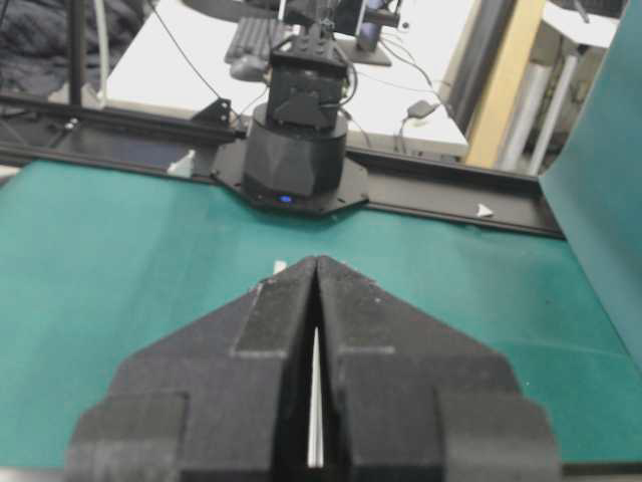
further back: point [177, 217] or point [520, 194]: Point [520, 194]
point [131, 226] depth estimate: 60.3 centimeters
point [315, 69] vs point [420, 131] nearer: Point [315, 69]
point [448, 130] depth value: 112.4 centimeters
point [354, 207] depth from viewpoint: 68.9 centimeters
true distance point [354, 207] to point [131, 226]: 22.9 centimeters
